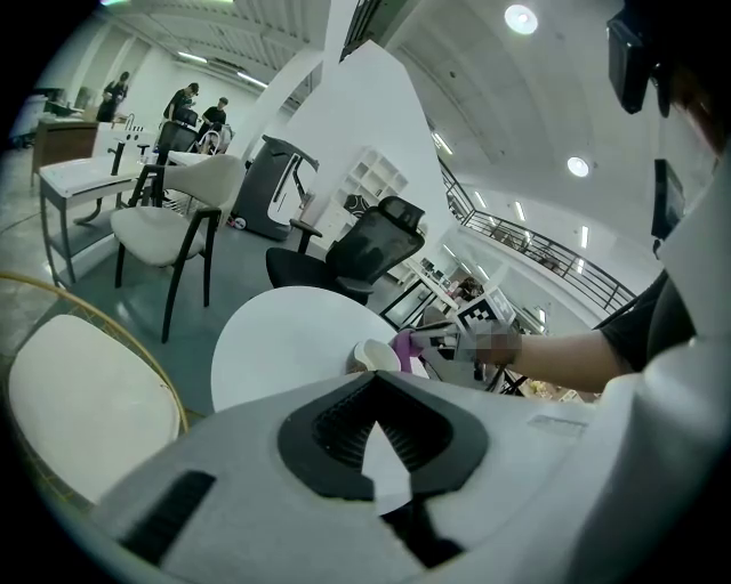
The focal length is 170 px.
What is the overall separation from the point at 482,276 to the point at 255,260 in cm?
549.8

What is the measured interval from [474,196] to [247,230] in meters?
7.15

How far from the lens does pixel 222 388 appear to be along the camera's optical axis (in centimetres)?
15.7

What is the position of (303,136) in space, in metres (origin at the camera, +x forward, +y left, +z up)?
(2.054, 1.044, 2.359)

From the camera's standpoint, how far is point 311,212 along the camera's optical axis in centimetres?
276.1

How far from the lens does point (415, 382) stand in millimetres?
87

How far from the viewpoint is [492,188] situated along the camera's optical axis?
15.546 ft

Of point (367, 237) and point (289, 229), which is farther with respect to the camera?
point (289, 229)

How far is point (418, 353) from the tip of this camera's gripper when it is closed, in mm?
276

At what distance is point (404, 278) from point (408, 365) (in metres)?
3.96

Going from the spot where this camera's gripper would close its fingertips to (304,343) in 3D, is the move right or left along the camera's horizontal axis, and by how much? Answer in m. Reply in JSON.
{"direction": "left", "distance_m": 0.134}

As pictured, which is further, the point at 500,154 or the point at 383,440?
the point at 500,154

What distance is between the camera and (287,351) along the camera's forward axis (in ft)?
0.89

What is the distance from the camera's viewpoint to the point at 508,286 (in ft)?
13.98

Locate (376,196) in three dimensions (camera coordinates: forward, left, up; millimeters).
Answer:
(2912, -98, 1665)

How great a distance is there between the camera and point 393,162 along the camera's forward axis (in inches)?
105.72

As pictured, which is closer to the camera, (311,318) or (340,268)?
(311,318)

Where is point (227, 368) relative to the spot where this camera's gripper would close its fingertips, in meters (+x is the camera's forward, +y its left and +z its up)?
(0.071, 0.199, -0.055)

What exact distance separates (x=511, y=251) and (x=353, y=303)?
5183mm

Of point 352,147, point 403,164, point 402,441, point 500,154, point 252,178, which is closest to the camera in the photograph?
point 402,441

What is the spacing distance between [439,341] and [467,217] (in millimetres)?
6392

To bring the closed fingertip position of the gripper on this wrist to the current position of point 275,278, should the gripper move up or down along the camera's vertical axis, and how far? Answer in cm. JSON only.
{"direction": "up", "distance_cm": 10.1}

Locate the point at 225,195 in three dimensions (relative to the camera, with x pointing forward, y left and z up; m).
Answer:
(0.567, 0.632, 0.406)

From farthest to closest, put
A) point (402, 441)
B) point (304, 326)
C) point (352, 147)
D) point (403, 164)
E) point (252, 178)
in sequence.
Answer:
point (403, 164) → point (352, 147) → point (252, 178) → point (304, 326) → point (402, 441)

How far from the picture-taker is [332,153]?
2340mm

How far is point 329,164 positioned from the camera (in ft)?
7.96

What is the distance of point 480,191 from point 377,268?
670.0 cm
